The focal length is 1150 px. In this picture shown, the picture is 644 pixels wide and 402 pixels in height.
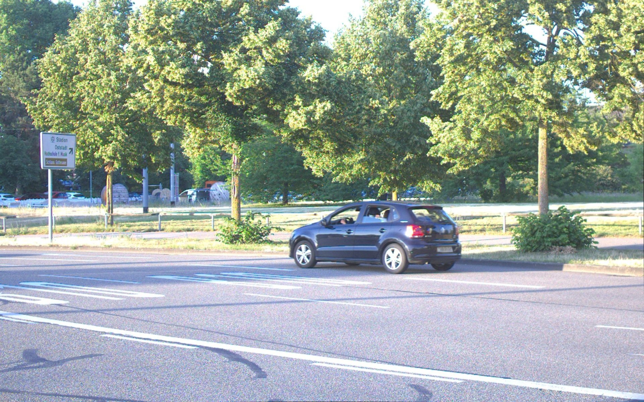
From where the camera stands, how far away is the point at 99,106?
44449mm

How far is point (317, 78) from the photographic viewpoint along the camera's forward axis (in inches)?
1252

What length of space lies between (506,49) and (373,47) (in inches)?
548

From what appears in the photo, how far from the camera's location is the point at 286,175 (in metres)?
78.3

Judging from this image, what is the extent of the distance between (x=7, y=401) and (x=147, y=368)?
1788mm

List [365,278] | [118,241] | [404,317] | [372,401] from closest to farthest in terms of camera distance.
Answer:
1. [372,401]
2. [404,317]
3. [365,278]
4. [118,241]

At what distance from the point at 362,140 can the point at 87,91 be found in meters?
16.4

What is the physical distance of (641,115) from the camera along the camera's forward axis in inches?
1014

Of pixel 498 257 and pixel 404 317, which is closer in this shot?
pixel 404 317

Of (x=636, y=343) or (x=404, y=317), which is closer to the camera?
(x=636, y=343)

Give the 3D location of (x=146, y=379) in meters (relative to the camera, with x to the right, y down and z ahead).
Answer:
(-1.43, 1.49, 9.43)

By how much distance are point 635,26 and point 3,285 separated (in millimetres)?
14280

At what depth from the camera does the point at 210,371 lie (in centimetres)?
985

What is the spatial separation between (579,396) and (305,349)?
3241 millimetres

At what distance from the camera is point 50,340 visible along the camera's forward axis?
38.7ft

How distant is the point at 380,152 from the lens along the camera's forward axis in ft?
128

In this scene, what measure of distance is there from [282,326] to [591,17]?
15.1 metres

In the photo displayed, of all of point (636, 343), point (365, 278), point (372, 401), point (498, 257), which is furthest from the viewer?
point (498, 257)

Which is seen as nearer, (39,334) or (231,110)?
(39,334)

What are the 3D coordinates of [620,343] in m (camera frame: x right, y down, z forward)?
(3.11, 1.51, 11.90)

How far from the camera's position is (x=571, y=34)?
27.7 meters

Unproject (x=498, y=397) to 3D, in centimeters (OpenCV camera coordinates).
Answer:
(137, 152, 878)

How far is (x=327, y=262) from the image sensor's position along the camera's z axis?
23.6 meters
